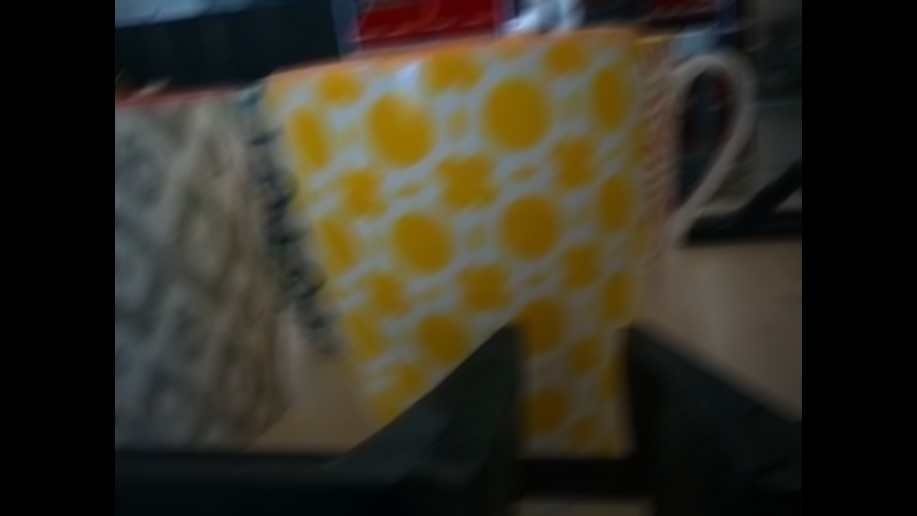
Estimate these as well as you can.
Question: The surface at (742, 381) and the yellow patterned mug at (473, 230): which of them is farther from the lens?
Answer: The surface at (742, 381).

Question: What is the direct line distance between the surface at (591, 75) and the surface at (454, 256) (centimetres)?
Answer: About 4.1 cm.

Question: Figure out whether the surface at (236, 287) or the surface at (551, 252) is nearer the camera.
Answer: The surface at (551, 252).

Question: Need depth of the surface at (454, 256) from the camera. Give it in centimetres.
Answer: About 10.8 cm.

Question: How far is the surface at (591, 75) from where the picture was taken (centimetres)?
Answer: About 10.4 cm.

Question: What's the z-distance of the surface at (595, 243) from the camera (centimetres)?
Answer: About 11.3 cm.

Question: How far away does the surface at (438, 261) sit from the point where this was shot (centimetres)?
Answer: About 10.9 cm.

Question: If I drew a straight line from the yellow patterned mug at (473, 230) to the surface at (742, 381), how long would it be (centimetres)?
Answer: About 39.3 cm.

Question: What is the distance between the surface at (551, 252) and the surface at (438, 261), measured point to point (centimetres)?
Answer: About 2.1 cm.

